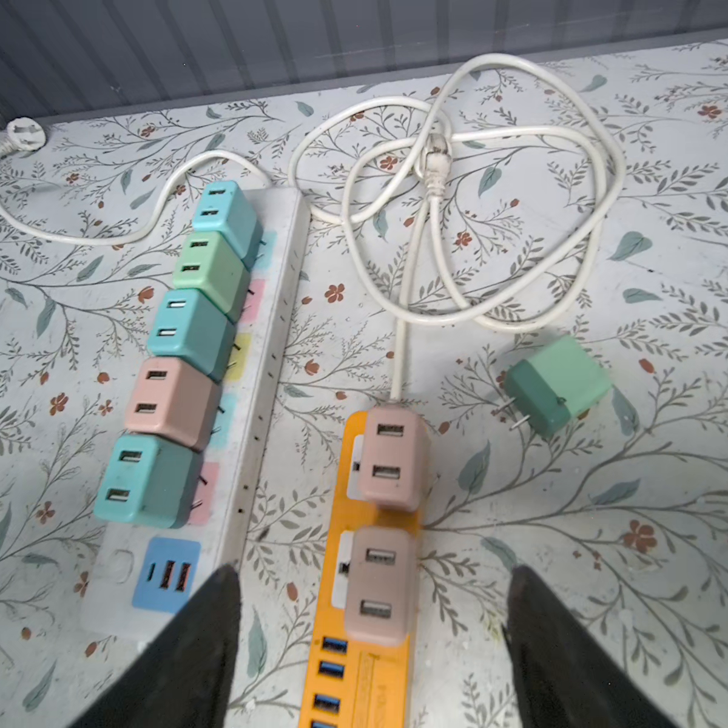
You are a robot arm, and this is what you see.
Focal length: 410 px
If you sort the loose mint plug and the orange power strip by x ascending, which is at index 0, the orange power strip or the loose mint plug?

the orange power strip

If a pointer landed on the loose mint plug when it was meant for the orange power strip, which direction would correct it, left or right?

left

